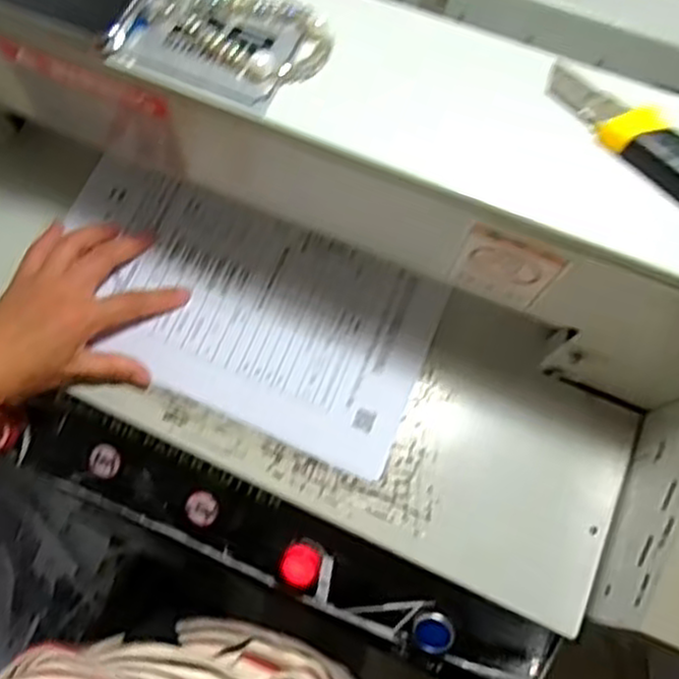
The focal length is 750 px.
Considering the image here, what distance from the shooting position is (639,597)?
466mm

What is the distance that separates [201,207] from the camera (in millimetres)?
582

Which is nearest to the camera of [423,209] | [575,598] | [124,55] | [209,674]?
[209,674]

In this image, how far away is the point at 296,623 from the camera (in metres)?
1.320

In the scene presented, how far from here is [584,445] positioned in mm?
554

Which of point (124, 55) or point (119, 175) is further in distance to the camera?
point (119, 175)

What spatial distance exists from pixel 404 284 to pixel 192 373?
0.171 metres

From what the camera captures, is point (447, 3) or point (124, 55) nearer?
point (124, 55)

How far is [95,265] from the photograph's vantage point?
1.730ft

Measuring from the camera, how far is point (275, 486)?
0.530 m

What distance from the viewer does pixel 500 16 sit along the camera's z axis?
2.024ft

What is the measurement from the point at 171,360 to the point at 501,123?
282 mm

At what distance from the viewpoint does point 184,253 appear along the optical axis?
0.570 m

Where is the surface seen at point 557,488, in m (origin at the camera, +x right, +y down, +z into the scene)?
(0.146, 0.098, 0.540)

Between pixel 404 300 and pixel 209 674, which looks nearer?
pixel 209 674

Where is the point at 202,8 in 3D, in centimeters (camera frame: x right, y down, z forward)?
(-7.8, -18.9, 40.5)

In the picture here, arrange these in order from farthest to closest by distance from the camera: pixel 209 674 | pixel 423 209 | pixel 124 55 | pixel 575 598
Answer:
1. pixel 423 209
2. pixel 575 598
3. pixel 124 55
4. pixel 209 674

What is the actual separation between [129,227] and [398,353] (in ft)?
0.750

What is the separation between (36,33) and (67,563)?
91.0 cm

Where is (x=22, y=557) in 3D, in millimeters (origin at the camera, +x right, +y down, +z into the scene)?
(-482, 327, 1149)

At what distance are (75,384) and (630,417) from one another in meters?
0.396

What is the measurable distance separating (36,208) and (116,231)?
10.5 cm

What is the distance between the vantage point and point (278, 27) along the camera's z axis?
1.342ft
